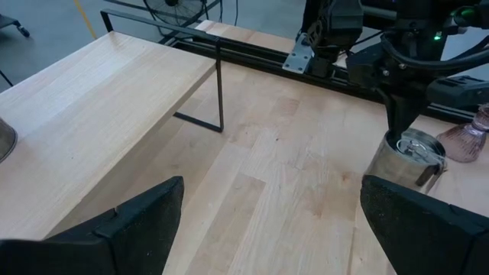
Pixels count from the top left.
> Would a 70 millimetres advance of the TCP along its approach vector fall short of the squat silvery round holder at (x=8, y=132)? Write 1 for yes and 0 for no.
1
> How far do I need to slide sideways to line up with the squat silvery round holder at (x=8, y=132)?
244 millimetres left
